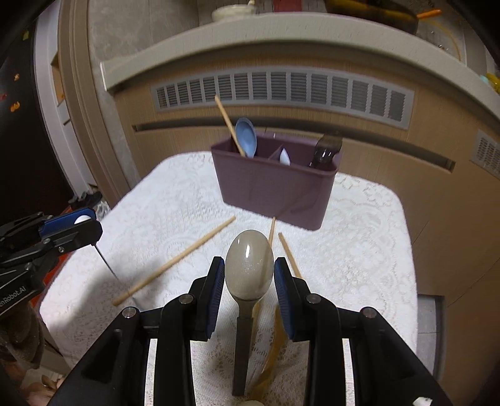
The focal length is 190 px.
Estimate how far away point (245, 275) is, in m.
0.117
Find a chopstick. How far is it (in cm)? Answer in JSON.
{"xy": [124, 296], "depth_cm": 21.2}
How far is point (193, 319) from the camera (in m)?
0.069
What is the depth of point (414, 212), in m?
0.334
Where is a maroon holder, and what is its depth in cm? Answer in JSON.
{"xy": [294, 193], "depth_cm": 25.1}
